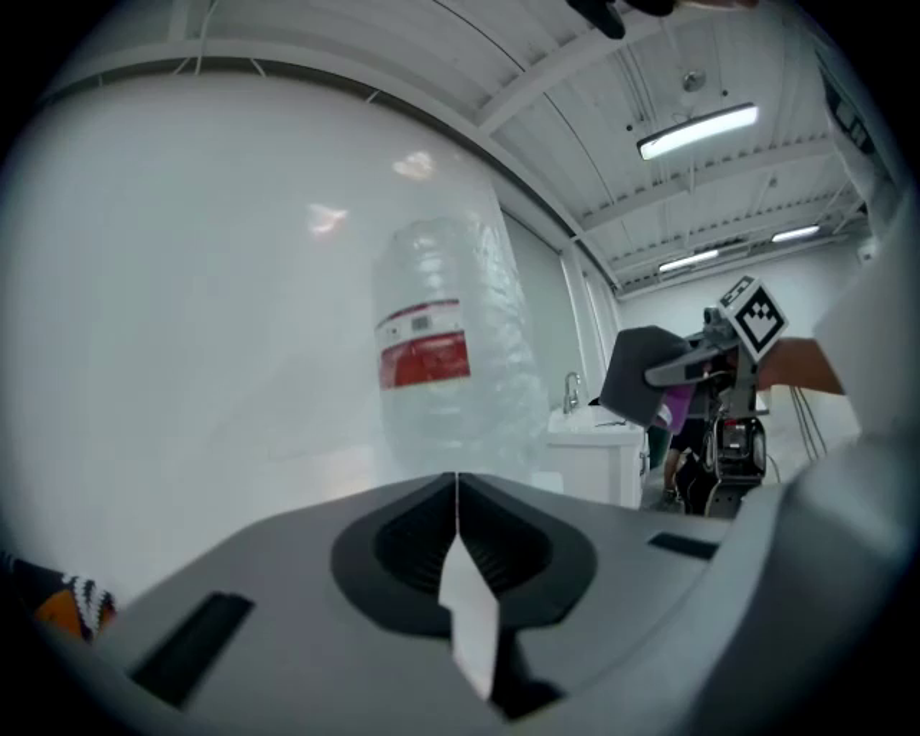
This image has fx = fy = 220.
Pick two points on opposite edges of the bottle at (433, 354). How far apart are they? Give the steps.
Actual size ≈ 20.8 cm
Edge pixels: (378, 359), (529, 346)
Apparent size = √((529 − 378)² + (359 − 346)²) = 152 px
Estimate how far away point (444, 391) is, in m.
0.249
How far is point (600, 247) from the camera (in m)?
2.879
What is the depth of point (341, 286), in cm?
55.0
